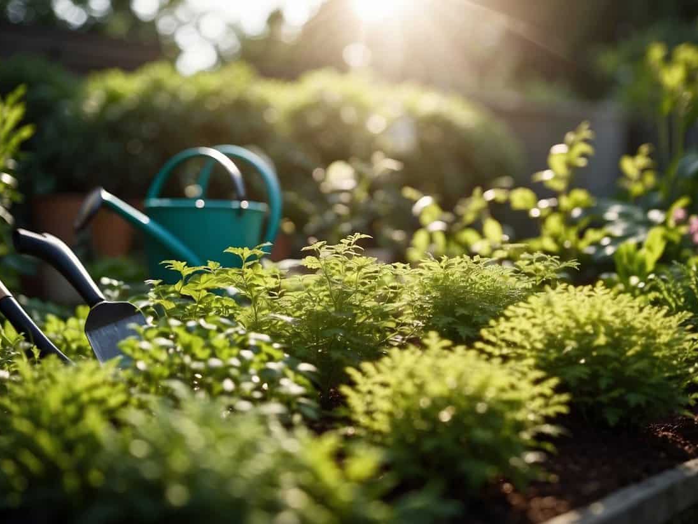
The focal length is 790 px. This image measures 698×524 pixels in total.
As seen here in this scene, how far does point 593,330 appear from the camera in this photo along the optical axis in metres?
2.31

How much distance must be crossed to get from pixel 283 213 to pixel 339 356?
3514mm

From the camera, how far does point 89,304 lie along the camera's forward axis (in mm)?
2638

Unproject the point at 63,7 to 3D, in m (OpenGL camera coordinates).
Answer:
(-8.72, 7.76, -24.17)

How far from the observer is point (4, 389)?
7.09 ft

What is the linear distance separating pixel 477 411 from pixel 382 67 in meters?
21.5

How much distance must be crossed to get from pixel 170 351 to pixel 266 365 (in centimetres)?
24

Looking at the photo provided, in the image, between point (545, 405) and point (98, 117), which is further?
point (98, 117)

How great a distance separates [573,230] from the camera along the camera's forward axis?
410 centimetres

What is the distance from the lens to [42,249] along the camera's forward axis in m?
2.61

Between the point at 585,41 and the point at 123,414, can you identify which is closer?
the point at 123,414

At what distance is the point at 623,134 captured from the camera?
13657 millimetres

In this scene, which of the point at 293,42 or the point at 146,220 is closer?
the point at 146,220

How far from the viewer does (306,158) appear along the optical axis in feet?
19.6

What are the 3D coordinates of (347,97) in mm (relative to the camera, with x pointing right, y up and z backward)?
(-16, 1362, -6590)

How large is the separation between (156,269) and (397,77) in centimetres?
1518

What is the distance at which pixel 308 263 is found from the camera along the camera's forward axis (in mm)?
2387

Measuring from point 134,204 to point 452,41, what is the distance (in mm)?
18988

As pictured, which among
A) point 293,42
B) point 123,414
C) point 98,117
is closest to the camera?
point 123,414

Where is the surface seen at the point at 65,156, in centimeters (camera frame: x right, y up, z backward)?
(-203, 75, -565)

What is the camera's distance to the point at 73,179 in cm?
583

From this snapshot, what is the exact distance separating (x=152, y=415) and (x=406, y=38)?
21.3m

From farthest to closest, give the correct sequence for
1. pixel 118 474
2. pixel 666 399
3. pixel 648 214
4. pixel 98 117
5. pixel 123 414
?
1. pixel 98 117
2. pixel 648 214
3. pixel 666 399
4. pixel 123 414
5. pixel 118 474
